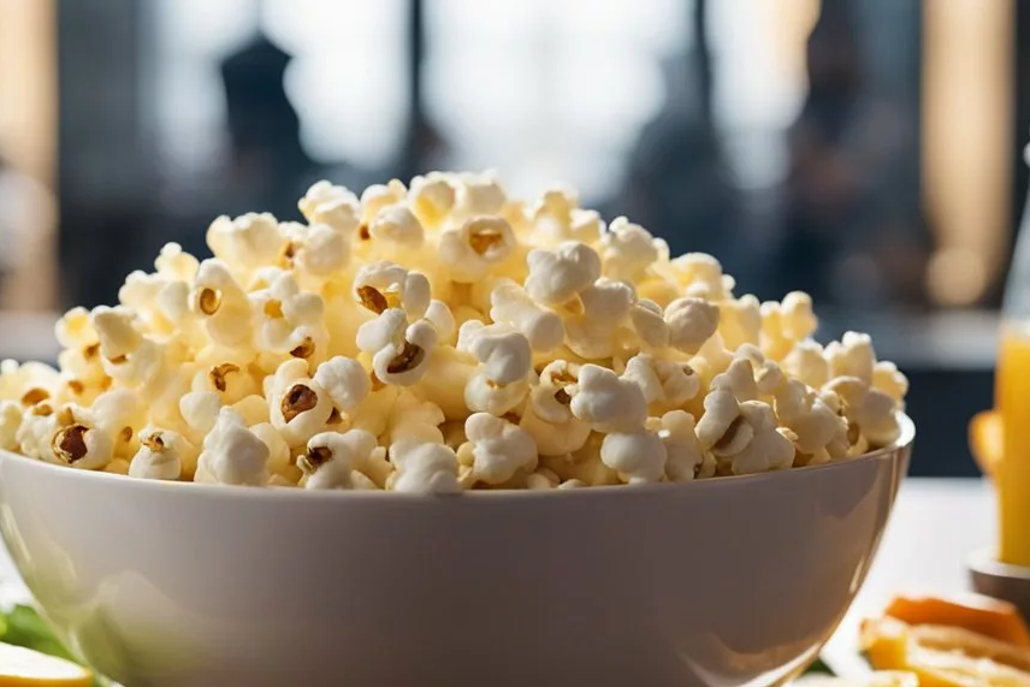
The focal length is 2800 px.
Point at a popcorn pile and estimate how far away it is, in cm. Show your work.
Position in the image: (440, 356)
Opposite edges: (9, 363), (901, 378)
Apparent span = sqrt((901 - 9)**2 + (378 - 363)**2) = 892 px
True span ~ 25.7 cm
Depth = focal length * true span / apparent span = 2800 * 25.7 / 892 = 80.7 cm
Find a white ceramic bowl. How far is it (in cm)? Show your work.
Position in the image: (443, 621)
Opposite edges: (55, 621), (838, 621)
Apparent span = 838 - 55 = 783 px
True span ~ 21.9 cm
Depth = focal length * true span / apparent span = 2800 * 21.9 / 783 = 78.3 cm
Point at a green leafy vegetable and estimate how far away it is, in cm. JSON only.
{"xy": [45, 641], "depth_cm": 96.5}
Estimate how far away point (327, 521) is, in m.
0.76
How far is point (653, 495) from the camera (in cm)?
76.7
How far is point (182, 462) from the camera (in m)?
0.80
